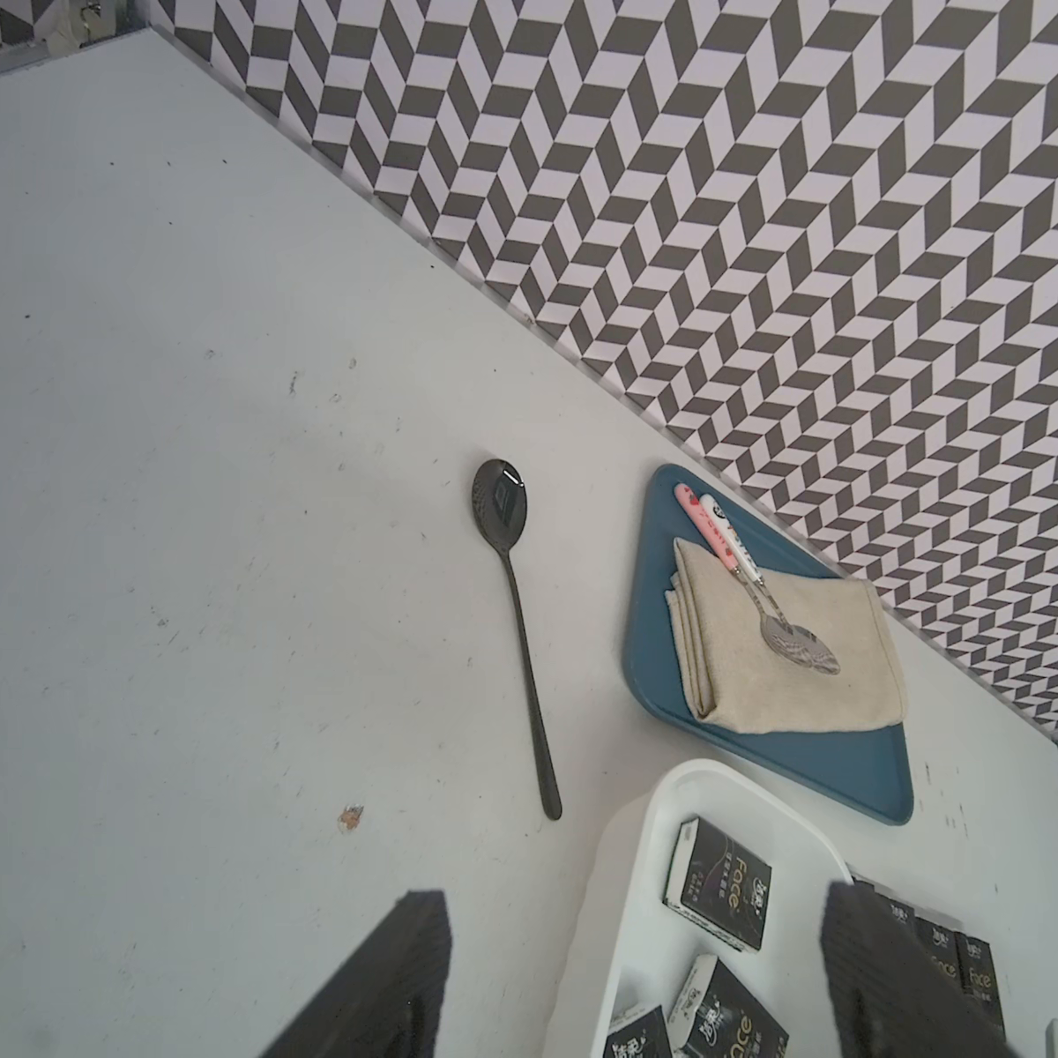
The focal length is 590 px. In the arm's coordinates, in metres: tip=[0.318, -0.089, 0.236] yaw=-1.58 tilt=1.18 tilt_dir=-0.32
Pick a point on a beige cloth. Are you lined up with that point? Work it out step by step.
Beige cloth: pixel (748, 692)
Where the gripper would land if lowered vertically: (280, 955)
Error right in the image ≈ 0.274 m
Error up in the image ≈ 0.161 m
Image right, in the arm's axes = (cos(yaw), sin(yaw)) = (cos(-1.58), sin(-1.58)) = (-0.009, -1.000)
Image up, in the arm's axes = (-sin(yaw), cos(yaw)) = (1.000, -0.009)
Move = error right × image right + error up × image up = 0.274 × (-0.009, -1.000) + 0.161 × (1.000, -0.009) = (0.159, -0.275) m
Target = tip + move = (0.318, -0.089) + (0.159, -0.275) = (0.477, -0.364) m
Length of the move = √(0.159² + (-0.275)²) = 0.318 m
Lined up (within 0.02 m)? 0.318 ≥ 0.02, so no
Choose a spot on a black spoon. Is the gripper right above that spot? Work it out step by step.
Black spoon: pixel (496, 494)
Where the gripper would land if lowered vertically: (280, 955)
Error right in the image ≈ 0.061 m
Error up in the image ≈ 0.243 m
Image right, in the arm's axes = (cos(yaw), sin(yaw)) = (cos(-1.58), sin(-1.58)) = (-0.009, -1.000)
Image up, in the arm's axes = (-sin(yaw), cos(yaw)) = (1.000, -0.009)
Move = error right × image right + error up × image up = 0.061 × (-0.009, -1.000) + 0.243 × (1.000, -0.009) = (0.242, -0.063) m
Target = tip + move = (0.318, -0.089) + (0.242, -0.063) = (0.560, -0.152) m
Length of the move = √(0.242² + (-0.063)²) = 0.250 m
Lined up (within 0.02 m)? 0.250 ≥ 0.02, so no
